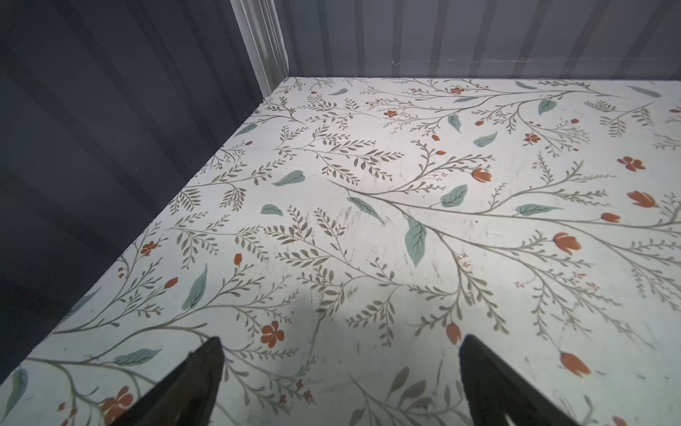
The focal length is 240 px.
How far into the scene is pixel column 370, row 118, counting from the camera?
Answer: I'd say 285 mm.
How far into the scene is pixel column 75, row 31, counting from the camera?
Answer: I'd say 198 mm.
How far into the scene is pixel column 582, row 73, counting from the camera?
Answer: I'd say 316 mm.
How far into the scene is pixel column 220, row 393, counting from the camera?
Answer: I'd say 132 mm.
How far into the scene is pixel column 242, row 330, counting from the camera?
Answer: I'd say 152 mm.
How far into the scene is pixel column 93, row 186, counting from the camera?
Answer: I'd say 223 mm.
